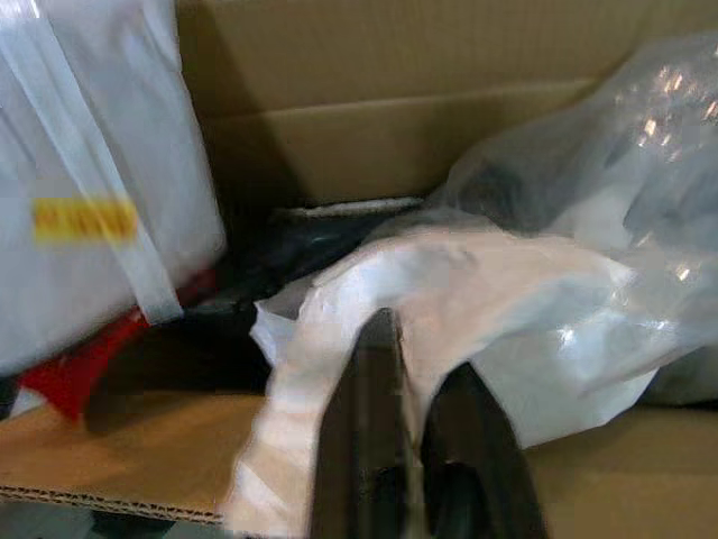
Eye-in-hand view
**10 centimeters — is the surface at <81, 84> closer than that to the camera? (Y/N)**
N

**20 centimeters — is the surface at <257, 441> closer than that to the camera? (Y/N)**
Y

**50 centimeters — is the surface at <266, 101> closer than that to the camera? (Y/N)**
Y

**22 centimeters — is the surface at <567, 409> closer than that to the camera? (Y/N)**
Y

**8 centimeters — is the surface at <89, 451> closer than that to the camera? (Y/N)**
N

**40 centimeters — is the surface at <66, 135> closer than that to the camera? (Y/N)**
Y

